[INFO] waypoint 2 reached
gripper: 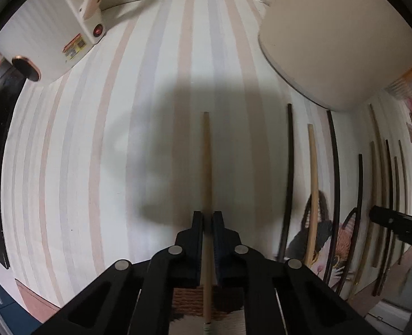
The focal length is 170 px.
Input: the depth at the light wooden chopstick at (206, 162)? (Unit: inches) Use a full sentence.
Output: The distance from the camera to the light wooden chopstick at (206, 162) comes out to 5.0 inches.
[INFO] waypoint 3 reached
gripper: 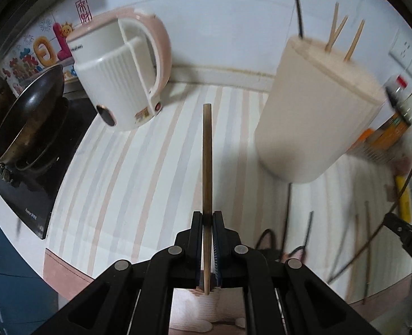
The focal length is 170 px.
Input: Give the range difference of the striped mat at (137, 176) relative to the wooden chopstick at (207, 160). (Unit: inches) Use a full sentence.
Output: The depth gap between the wooden chopstick at (207, 160) and the farther striped mat at (137, 176) is 6.1 inches.
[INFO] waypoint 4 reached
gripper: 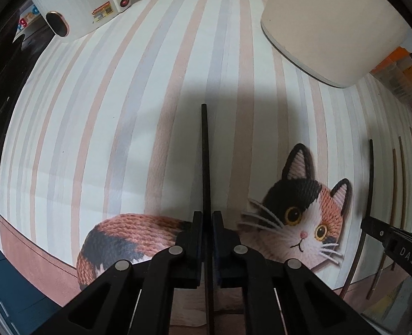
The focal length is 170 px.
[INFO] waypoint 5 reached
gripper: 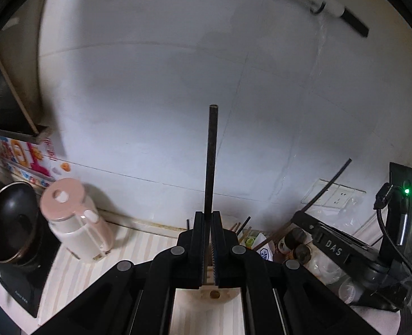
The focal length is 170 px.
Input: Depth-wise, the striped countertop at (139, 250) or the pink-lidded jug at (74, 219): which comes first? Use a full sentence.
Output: Comparing how far the striped countertop at (139, 250) and the pink-lidded jug at (74, 219) are from the camera, the nearer is the pink-lidded jug.
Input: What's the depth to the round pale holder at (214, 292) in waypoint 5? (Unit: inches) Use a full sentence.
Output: The distance from the camera to the round pale holder at (214, 292) in waypoint 5 comes out to 9.4 inches.
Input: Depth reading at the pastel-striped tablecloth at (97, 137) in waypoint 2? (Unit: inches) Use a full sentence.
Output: The depth of the pastel-striped tablecloth at (97, 137) in waypoint 2 is 4.9 inches.
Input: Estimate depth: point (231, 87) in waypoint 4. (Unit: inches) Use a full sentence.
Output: Point (231, 87) in waypoint 4 sits 5.3 inches from the camera.
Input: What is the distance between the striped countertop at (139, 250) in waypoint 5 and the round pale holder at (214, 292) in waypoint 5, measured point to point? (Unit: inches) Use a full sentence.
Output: As the crow flies, the striped countertop at (139, 250) in waypoint 5 to the round pale holder at (214, 292) in waypoint 5 is 11.5 inches.
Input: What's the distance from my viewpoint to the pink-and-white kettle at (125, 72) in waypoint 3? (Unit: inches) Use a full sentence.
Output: The camera is separated from the pink-and-white kettle at (125, 72) in waypoint 3 by 8.5 inches.
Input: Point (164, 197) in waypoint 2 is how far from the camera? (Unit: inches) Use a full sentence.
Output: The camera depth at point (164, 197) in waypoint 2 is 4.7 inches.
